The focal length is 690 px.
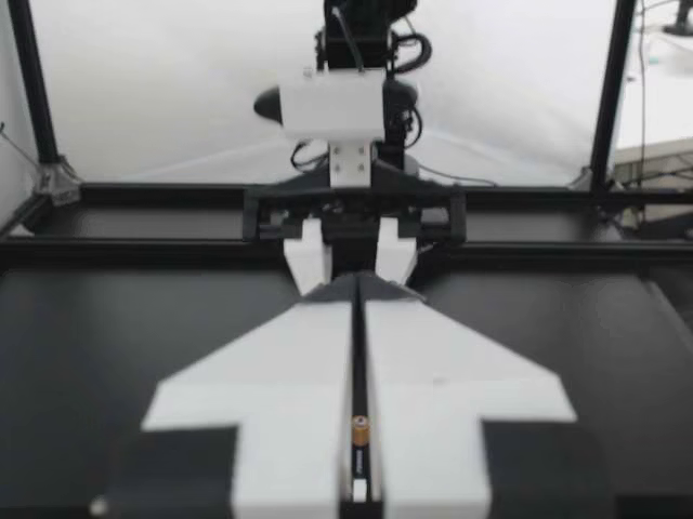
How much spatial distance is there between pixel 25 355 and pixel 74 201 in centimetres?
34.3

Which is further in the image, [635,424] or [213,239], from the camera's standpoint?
[213,239]

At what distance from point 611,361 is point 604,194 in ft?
1.11

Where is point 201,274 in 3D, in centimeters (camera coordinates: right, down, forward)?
(-18.1, 2.0, 75.5)

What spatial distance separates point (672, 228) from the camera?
123.2cm

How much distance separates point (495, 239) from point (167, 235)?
0.39 meters

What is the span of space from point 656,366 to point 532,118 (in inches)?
16.47

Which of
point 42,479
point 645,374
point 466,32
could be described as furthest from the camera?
point 466,32

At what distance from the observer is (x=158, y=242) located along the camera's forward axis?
0.78 m

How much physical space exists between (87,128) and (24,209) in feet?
0.46

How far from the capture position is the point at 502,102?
35.86 inches

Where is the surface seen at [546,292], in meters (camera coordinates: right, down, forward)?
(0.186, 0.038, 0.721)

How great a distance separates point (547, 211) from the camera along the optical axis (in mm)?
882

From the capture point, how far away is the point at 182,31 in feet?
2.87

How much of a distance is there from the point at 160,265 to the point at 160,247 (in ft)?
0.08

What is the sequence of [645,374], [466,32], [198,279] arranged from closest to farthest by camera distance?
[645,374] < [198,279] < [466,32]

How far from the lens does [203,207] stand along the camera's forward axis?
35.53 inches

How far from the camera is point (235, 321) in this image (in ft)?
2.22

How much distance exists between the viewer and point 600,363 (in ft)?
2.03

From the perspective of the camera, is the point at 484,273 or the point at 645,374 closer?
the point at 645,374

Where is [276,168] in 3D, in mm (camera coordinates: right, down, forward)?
(-128, -123, 970)

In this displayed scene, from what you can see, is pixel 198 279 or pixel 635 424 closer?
pixel 635 424

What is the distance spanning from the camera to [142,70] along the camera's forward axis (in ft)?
2.94
